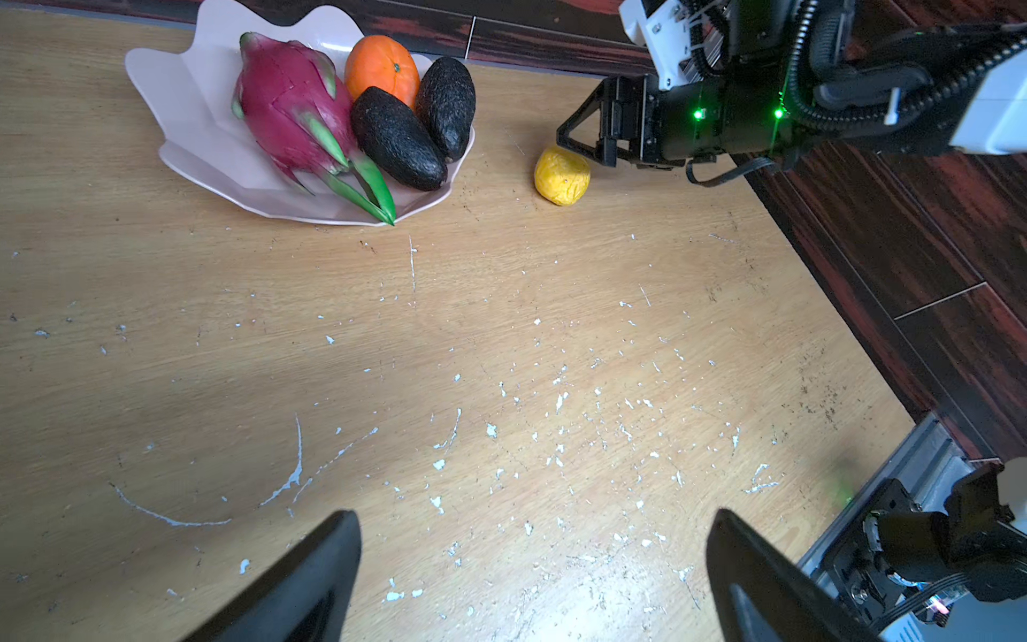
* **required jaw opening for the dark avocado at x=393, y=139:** 4.7 cm
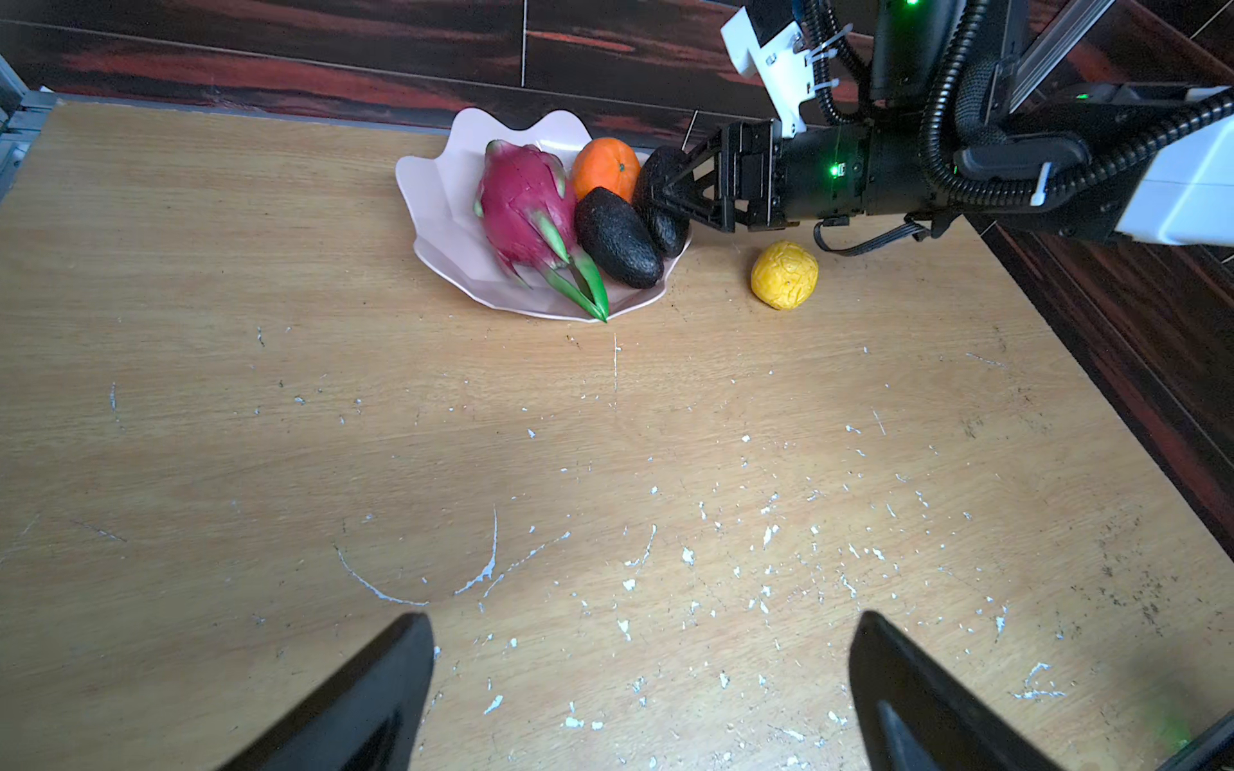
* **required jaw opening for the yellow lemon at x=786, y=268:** 6.7 cm
